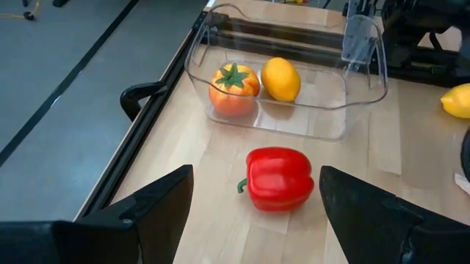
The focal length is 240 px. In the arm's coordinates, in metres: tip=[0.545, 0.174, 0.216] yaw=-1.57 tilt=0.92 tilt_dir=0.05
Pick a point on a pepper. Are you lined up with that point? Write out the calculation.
Pepper: at (279, 179)
Going straight down, the gripper lands at: (256, 245)
Error right in the picture ≈ 0.027 m
Error up in the picture ≈ 0.058 m
Picture right, in the arm's axes = (cos(yaw), sin(yaw)) = (cos(-1.57), sin(-1.57)) = (0.001, -1.000)
Picture up, in the arm's axes = (-sin(yaw), cos(yaw)) = (1.000, 0.001)
Move = error right × picture right + error up × picture up = 0.027 × (0.001, -1.000) + 0.058 × (1.000, 0.001) = (0.058, -0.027) m
Target = tip + move = (0.545, 0.174) + (0.058, -0.027) = (0.603, 0.147) m
Distance to move = √(0.058² + (-0.027)²) = 0.064 m
Lined up (within 0.02 m)? 0.064 ≥ 0.02, so no
